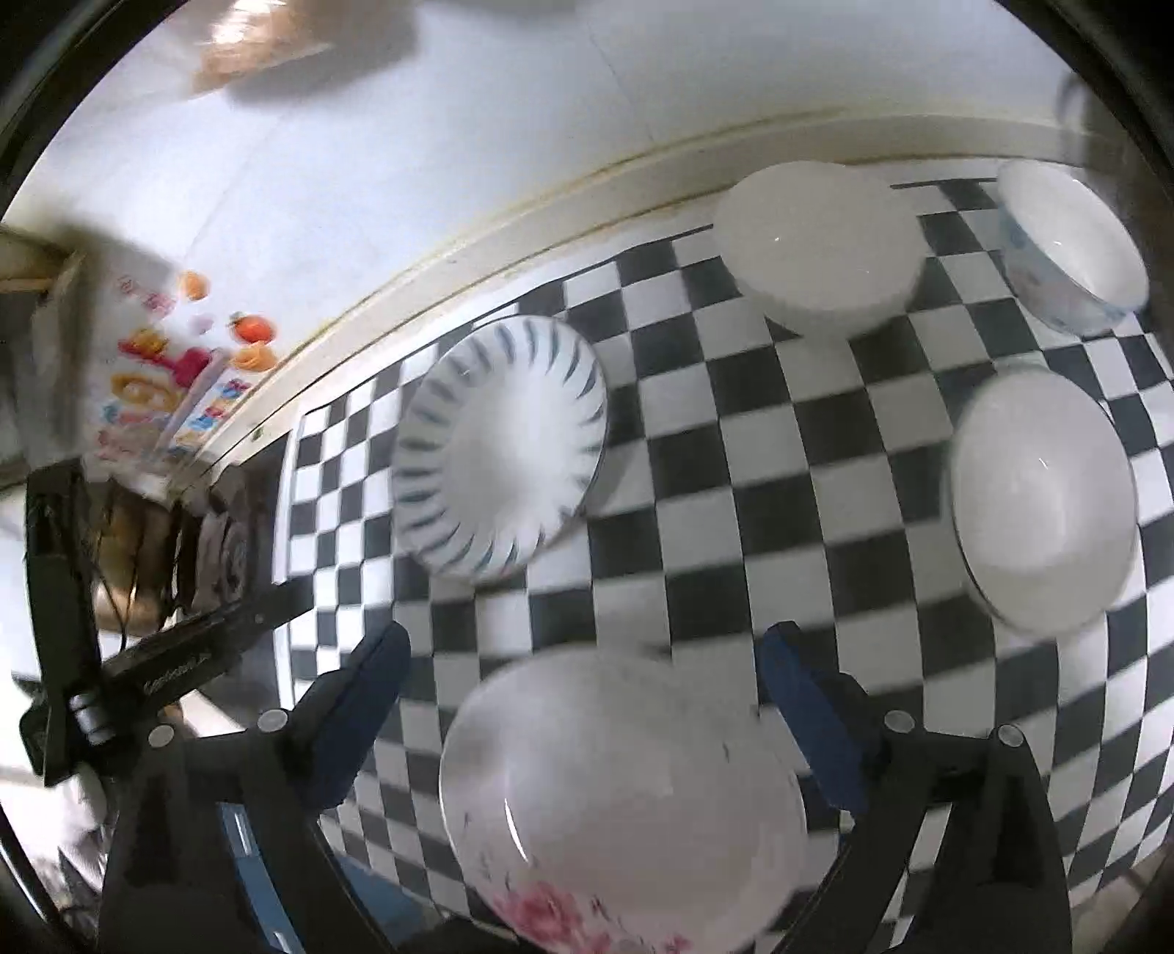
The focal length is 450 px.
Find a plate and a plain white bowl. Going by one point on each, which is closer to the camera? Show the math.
Plate: pixel (499, 442), depth ≈ 32.3 cm
Plain white bowl: pixel (817, 243), depth ≈ 19.5 cm
Comparison: 19.5 < 32.3
Closer: plain white bowl
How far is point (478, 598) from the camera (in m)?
0.311
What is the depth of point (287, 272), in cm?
34.2
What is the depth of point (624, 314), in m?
0.302
